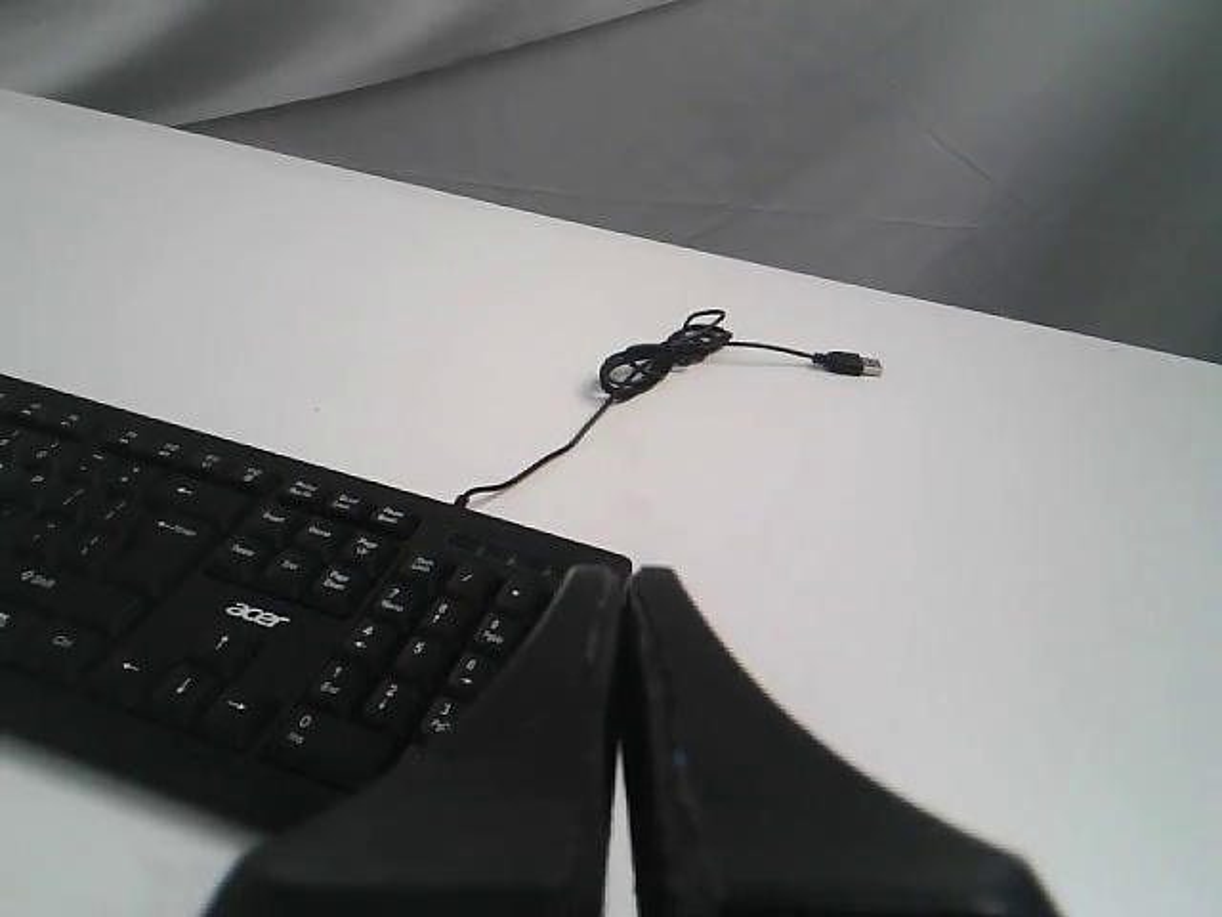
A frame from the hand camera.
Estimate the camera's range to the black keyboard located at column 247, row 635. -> Roughly 31.1 cm
